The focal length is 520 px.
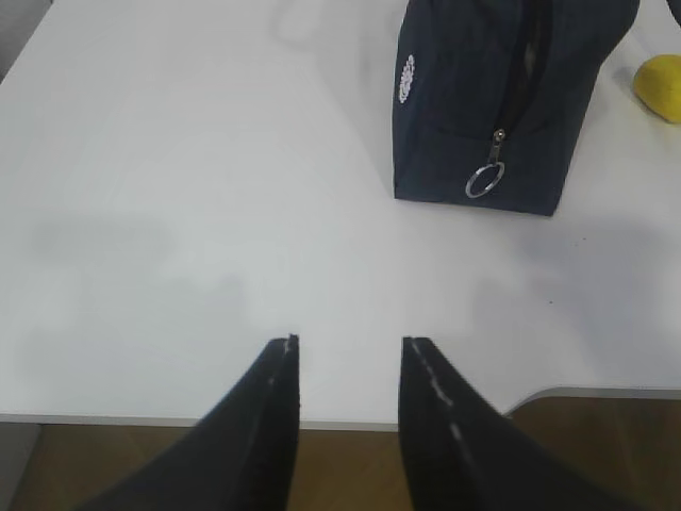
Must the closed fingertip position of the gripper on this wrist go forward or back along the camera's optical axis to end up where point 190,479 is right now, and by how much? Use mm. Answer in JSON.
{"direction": "back", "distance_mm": 54}

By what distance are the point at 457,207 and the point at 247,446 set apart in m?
0.283

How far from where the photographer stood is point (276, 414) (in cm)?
8.8

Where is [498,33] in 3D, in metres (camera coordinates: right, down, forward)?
(0.068, -0.089, 0.229)

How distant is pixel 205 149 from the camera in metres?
0.370

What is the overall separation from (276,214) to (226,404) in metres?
0.254

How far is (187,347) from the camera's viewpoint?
29.0 cm

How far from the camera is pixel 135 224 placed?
337 millimetres

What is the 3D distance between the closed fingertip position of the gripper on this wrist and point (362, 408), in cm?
15.9

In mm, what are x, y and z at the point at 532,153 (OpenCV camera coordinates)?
(102, -45, 281)

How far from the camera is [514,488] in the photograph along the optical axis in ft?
0.212

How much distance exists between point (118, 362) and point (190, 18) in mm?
304

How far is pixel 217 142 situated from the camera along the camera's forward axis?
14.70 inches

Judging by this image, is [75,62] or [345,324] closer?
[345,324]

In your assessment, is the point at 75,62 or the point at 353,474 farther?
the point at 75,62

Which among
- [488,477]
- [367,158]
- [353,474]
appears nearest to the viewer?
[488,477]

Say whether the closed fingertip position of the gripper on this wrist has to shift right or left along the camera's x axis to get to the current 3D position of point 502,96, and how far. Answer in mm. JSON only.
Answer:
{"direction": "right", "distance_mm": 73}

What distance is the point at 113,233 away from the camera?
0.334 metres

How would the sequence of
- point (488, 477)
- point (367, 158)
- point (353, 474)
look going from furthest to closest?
point (367, 158)
point (353, 474)
point (488, 477)

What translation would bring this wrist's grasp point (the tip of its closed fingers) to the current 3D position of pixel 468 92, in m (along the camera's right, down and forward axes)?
(0.058, -0.104, 0.128)

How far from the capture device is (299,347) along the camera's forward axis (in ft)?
0.944

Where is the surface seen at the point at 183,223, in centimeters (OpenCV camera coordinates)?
(-10.1, -1.0, 33.6)

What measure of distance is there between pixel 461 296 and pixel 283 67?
232 mm

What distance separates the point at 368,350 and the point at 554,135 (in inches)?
5.97

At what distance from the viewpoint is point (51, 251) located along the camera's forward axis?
32.8 cm

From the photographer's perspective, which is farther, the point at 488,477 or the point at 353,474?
the point at 353,474

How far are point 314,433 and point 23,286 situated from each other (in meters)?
0.195
